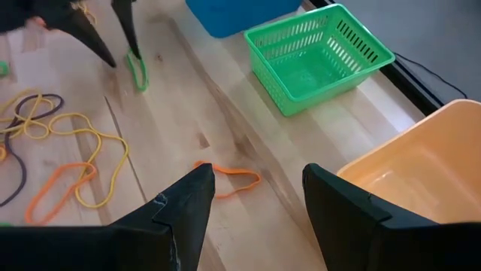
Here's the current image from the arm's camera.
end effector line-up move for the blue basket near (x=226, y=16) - Left 2.8 centimetres and up 8.7 centimetres.
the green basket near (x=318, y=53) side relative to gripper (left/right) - Right.
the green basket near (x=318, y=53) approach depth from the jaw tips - 28.1 centimetres.
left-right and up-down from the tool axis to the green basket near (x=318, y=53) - Right 10.5 centimetres and up 3.9 centimetres.
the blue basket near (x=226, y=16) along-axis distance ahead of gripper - 26.9 centimetres.
